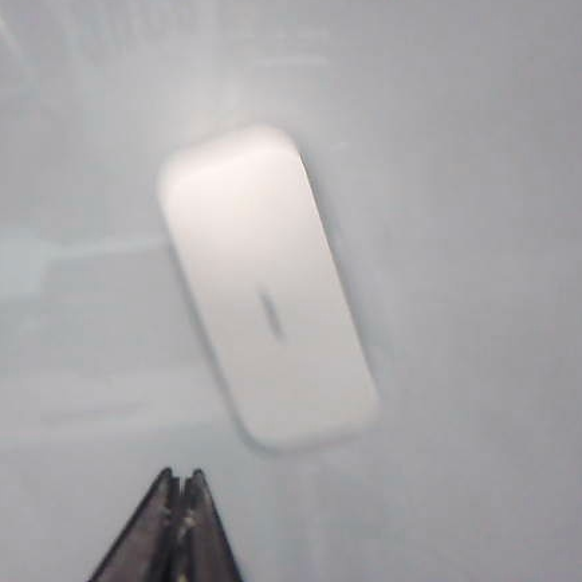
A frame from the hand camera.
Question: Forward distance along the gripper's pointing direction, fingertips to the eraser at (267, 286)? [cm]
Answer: 16.0

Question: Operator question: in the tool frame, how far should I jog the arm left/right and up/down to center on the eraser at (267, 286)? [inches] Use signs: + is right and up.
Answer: (0.7, -2.7)

